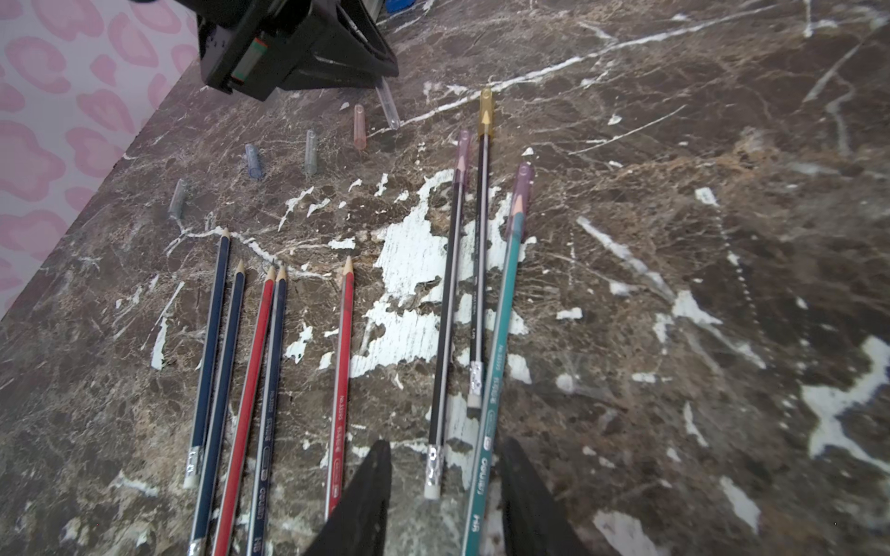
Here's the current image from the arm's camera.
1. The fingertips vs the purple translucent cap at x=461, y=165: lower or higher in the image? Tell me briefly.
The fingertips are lower in the image.
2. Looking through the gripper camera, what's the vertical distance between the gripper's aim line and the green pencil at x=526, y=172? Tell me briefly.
Shift 6 cm up to line up.
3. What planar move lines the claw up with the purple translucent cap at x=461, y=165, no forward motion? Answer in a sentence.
The offset is 1 cm to the right and 6 cm up.
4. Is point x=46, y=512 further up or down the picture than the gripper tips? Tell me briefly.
In the picture, point x=46, y=512 appears further down.
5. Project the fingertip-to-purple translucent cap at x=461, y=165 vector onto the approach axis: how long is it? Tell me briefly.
I'd say 15 cm.
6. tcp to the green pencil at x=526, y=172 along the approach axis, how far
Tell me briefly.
13 cm.
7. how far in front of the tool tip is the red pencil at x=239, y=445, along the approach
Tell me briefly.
It's 5 cm.
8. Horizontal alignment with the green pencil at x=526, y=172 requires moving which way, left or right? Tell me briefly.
I'm going with right.
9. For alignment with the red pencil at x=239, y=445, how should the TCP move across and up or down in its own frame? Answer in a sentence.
Move the gripper 11 cm to the left and 6 cm down.
